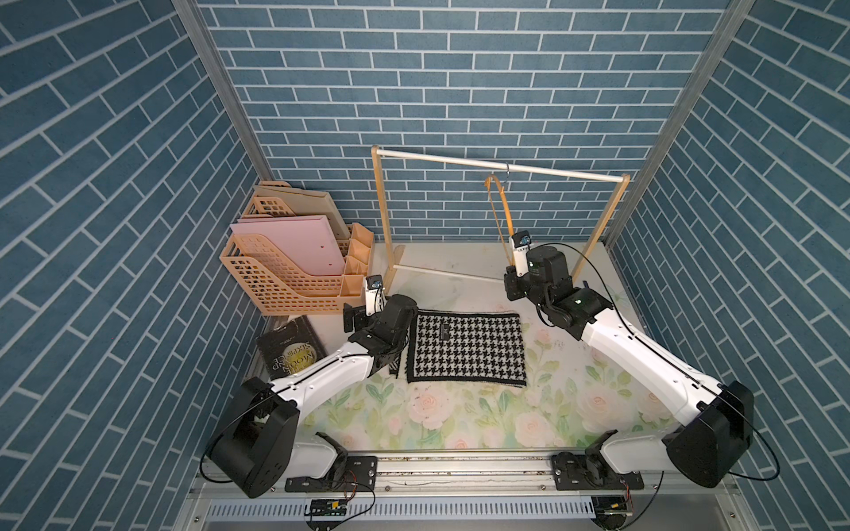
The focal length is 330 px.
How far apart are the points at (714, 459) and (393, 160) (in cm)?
96.0
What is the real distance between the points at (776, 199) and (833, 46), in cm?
25.7
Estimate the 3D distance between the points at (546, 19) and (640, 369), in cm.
75.5
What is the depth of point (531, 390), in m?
0.883
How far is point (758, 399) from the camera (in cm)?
68.6
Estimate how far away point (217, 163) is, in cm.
82.7
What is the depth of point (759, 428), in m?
0.680
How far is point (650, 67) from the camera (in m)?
0.809
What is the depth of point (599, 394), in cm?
87.6
